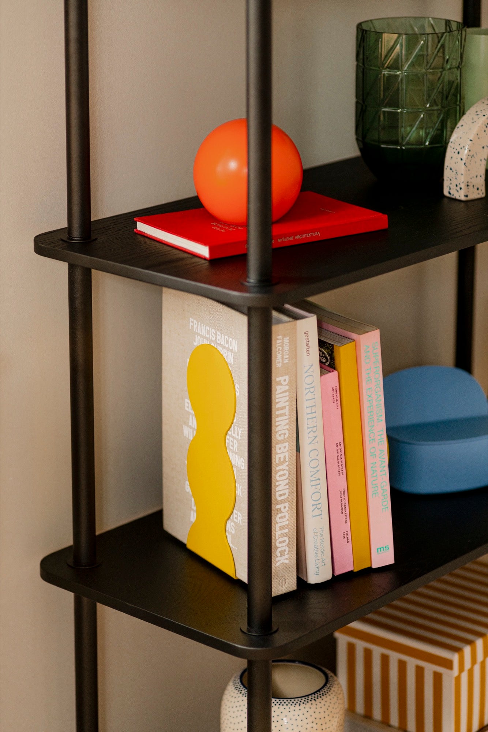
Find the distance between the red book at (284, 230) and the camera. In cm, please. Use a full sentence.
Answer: In this image, the depth of the red book at (284, 230) is roughly 140.2cm.
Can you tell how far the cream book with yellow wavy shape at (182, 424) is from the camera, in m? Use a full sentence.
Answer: The cream book with yellow wavy shape at (182, 424) is at a depth of 1.530m.
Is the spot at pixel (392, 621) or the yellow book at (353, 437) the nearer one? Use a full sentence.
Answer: Of the spot at pixel (392, 621) and the yellow book at (353, 437), the one in front from the camera's view is the yellow book at (353, 437).
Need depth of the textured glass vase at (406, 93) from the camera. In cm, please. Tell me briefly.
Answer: The depth of the textured glass vase at (406, 93) is 162.2cm.
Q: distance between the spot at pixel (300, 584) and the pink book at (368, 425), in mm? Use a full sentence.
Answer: The segment joining the spot at pixel (300, 584) and the pink book at (368, 425) has a length of 183mm.
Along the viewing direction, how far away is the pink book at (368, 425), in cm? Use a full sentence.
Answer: The z-distance from the camera to the pink book at (368, 425) is 147.6cm.
